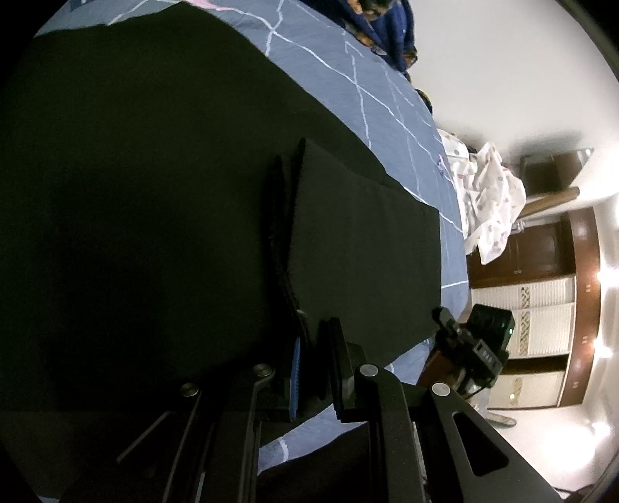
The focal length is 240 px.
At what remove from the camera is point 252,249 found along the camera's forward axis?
10.1cm

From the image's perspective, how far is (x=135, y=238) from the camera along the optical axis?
67 millimetres

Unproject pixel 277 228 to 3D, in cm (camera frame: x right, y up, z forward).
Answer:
(-1.5, 1.6, 11.0)

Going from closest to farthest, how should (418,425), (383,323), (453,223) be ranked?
(418,425) → (383,323) → (453,223)

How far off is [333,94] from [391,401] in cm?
23.5

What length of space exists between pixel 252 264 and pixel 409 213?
0.18 meters

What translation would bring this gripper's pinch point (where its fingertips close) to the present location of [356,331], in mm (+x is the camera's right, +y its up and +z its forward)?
(29, -9, 14)

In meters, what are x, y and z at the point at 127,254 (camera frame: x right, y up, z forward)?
(-0.064, 0.003, 0.065)

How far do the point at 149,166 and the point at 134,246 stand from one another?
1.22 inches

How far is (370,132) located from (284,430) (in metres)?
0.26

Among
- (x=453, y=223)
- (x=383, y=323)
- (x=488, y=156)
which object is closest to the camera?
(x=383, y=323)

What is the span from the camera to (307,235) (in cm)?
11.9

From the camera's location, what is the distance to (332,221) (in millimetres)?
134

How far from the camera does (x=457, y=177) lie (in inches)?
30.97

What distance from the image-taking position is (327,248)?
0.13m

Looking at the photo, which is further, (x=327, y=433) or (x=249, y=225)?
(x=327, y=433)

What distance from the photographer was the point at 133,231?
0.220ft

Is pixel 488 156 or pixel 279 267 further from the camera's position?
pixel 488 156

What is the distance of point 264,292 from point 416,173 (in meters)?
0.30

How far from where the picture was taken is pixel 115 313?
6.1cm

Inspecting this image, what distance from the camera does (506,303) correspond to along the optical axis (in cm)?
278.3

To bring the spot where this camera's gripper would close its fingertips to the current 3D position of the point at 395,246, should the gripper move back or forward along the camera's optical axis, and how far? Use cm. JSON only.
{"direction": "forward", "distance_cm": 6.4}

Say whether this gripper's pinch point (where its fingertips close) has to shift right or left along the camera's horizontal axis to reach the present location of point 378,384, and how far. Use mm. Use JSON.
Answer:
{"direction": "right", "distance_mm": 23}

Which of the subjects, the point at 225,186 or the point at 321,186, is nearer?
the point at 225,186

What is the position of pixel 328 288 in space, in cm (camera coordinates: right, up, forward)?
(1.0, -1.4, 12.7)

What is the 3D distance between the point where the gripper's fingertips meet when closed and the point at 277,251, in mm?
48

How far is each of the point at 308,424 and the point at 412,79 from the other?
2.792 feet
